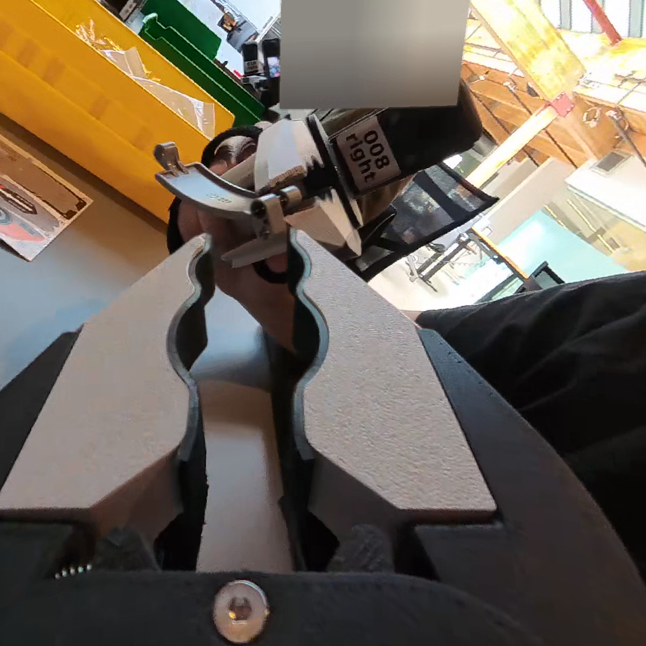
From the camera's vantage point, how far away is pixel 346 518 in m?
0.073

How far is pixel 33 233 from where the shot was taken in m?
0.306

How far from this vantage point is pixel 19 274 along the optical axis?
278mm

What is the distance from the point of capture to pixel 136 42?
520 millimetres

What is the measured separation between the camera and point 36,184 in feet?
1.147

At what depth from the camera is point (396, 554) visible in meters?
0.070

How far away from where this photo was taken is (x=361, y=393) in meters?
0.084
